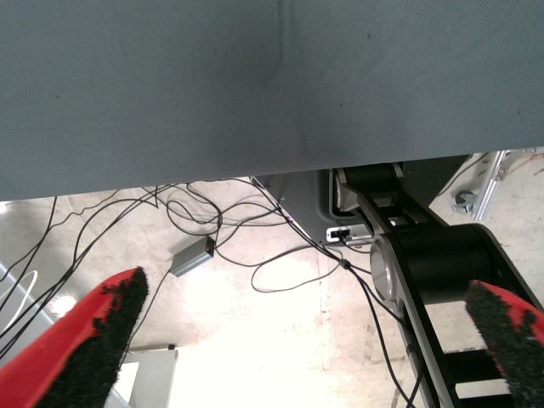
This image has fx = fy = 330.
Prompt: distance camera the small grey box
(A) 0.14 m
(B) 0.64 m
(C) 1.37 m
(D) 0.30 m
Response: C

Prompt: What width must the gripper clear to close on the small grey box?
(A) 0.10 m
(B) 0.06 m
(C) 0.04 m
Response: A

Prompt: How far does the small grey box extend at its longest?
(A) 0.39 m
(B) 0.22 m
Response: B

